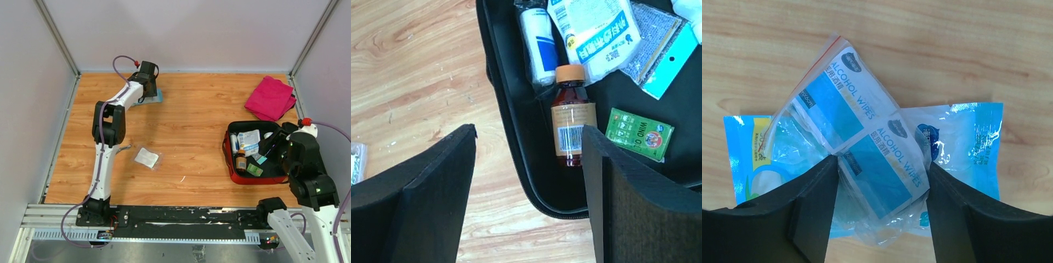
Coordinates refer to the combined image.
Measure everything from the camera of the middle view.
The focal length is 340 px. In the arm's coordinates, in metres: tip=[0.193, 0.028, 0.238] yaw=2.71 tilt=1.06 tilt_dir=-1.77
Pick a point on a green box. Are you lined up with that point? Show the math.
Green box: pixel (639, 133)
Spot straight below the gripper: (619, 136)
Gap right in the image ~ 0.023 m
Gap up in the image ~ 0.002 m
Image right, in the arm's axes = (cos(yaw), sin(yaw)) = (cos(2.71), sin(2.71)) = (-0.908, 0.418)
Image up, in the arm's axes = (-sin(yaw), cos(yaw)) = (-0.418, -0.908)
Move = gap right * image right + gap up * image up = 0.023 * (-0.908, 0.418) + 0.002 * (-0.418, -0.908) = (-0.022, 0.008) m
New position = tip + move = (0.193, 0.028) + (-0.022, 0.008) = (0.171, 0.036) m
Distance to move = sqrt((-0.022)**2 + 0.008**2) = 0.023 m
Lined up (within 0.02 m)? 0.023 >= 0.02, so no
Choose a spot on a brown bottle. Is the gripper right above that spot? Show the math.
Brown bottle: pixel (572, 117)
Spot straight below the gripper: (619, 136)
Gap right in the image ~ -0.035 m
Gap up in the image ~ 0.018 m
Image right, in the arm's axes = (cos(yaw), sin(yaw)) = (cos(2.71), sin(2.71)) = (-0.908, 0.418)
Image up, in the arm's axes = (-sin(yaw), cos(yaw)) = (-0.418, -0.908)
Move = gap right * image right + gap up * image up = -0.035 * (-0.908, 0.418) + 0.018 * (-0.418, -0.908) = (0.024, -0.031) m
New position = tip + move = (0.193, 0.028) + (0.024, -0.031) = (0.217, -0.003) m
Distance to move = sqrt(0.024**2 + (-0.031)**2) = 0.039 m
Lined up (within 0.02 m)? 0.039 >= 0.02, so no
